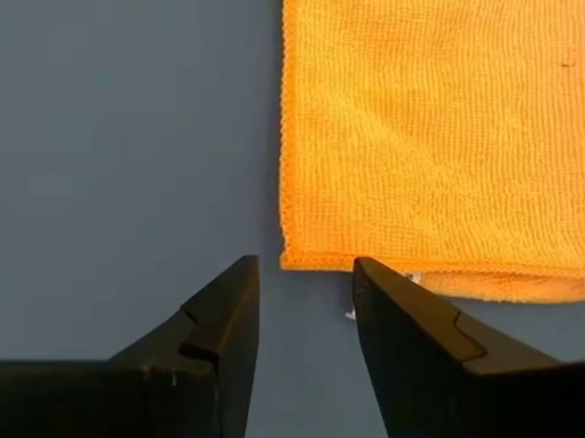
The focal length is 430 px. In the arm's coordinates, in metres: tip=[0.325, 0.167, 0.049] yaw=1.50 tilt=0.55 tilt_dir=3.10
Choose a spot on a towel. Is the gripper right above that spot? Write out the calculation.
Towel: at (482, 160)
Going straight down, the gripper lands at: (293, 277)
Gap right in the picture ≈ 0.070 m
Gap up in the picture ≈ 0.042 m
Picture right, in the arm's axes = (cos(yaw), sin(yaw)) = (cos(1.50), sin(1.50)) = (0.071, 0.997)
Picture up, in the arm's axes = (-sin(yaw), cos(yaw)) = (-0.997, 0.071)
Move = gap right × picture right + gap up × picture up = 0.070 × (0.071, 0.997) + 0.042 × (-0.997, 0.071) = (-0.037, 0.073) m
Target = tip + move = (0.325, 0.167) + (-0.037, 0.073) = (0.288, 0.240) m
Length of the move = √((-0.037)² + 0.073²) = 0.082 m
Lined up (within 0.02 m)? 0.082 ≥ 0.02, so no
